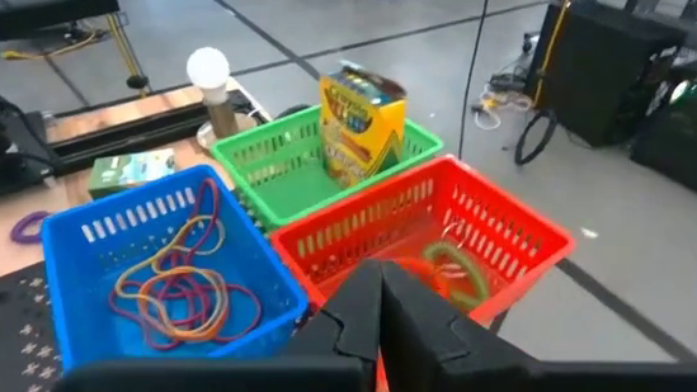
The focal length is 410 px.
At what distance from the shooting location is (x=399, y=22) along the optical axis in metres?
3.65

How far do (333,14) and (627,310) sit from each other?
10.931ft

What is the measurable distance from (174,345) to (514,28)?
3.96 m

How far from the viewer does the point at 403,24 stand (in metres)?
3.59

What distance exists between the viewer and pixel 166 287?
0.27m

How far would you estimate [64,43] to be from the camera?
3243 mm

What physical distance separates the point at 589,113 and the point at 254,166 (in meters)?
2.24

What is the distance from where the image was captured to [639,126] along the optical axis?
2.17 metres

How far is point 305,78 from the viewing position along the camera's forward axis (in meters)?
2.76

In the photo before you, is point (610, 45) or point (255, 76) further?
point (255, 76)

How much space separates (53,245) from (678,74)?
245.6 cm

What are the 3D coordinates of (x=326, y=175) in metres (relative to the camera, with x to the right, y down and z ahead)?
(-0.020, -0.018, 0.378)

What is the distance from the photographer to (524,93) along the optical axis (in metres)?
2.51

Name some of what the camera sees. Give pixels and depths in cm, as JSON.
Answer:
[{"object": "red basket", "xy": [451, 228], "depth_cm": 32.0}, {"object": "blue basket", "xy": [159, 273], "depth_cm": 28.2}, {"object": "green basket", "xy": [321, 165], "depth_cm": 38.6}]

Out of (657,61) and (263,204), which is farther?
(657,61)

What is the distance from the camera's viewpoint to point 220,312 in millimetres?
260

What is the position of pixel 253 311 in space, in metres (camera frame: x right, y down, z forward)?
(-0.063, 0.076, 0.267)

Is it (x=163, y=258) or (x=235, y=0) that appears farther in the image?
(x=235, y=0)
